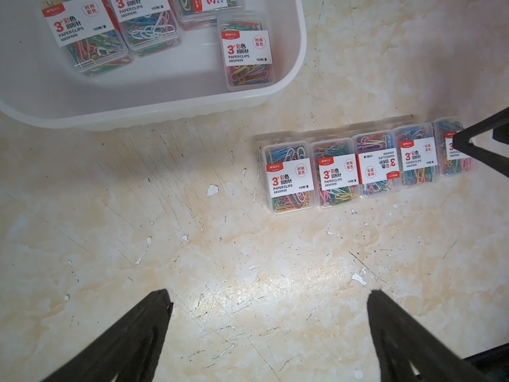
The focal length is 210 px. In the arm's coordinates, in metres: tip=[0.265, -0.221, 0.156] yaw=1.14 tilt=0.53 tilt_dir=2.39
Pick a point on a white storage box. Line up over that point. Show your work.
White storage box: at (171, 85)
Going straight down, the gripper lands at: (239, 237)
Gap right in the picture: about -0.072 m
Gap up in the picture: about 0.152 m
Picture right, in the arm's axes = (cos(yaw), sin(yaw)) = (cos(1.14), sin(1.14)) = (0.418, 0.909)
Picture up, in the arm's axes = (-sin(yaw), cos(yaw)) = (-0.909, 0.418)
Move = gap right * picture right + gap up * picture up = -0.072 * (0.418, 0.909) + 0.152 * (-0.909, 0.418) = (-0.168, -0.002) m
Goal = tip + move = (0.265, -0.221) + (-0.168, -0.002) = (0.097, -0.223) m
Length of the move = sqrt((-0.168)^2 + (-0.002)^2) = 0.168 m
Lined up before the move (within 0.02 m)? 0.168 >= 0.02, so no
